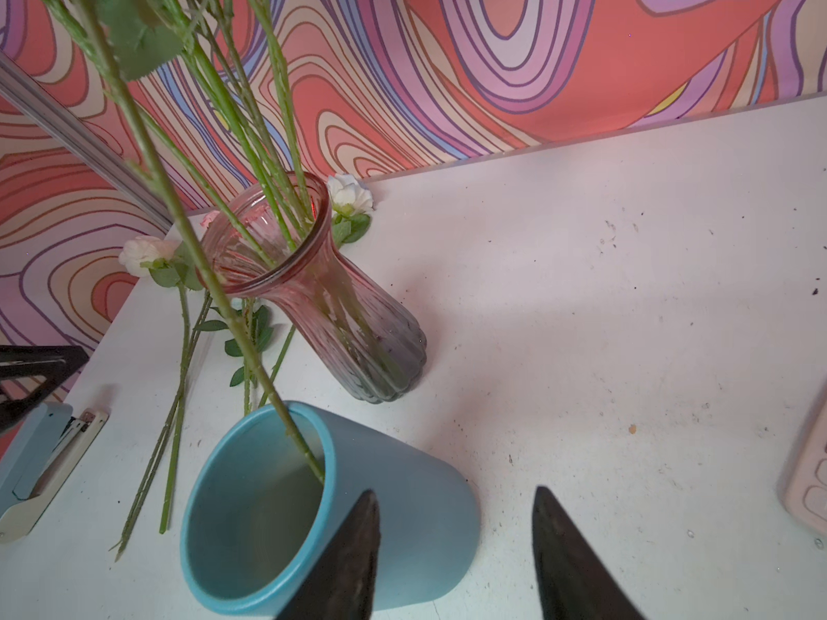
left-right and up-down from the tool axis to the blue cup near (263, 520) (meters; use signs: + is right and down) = (-0.096, 0.080)
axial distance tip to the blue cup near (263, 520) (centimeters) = 4.9
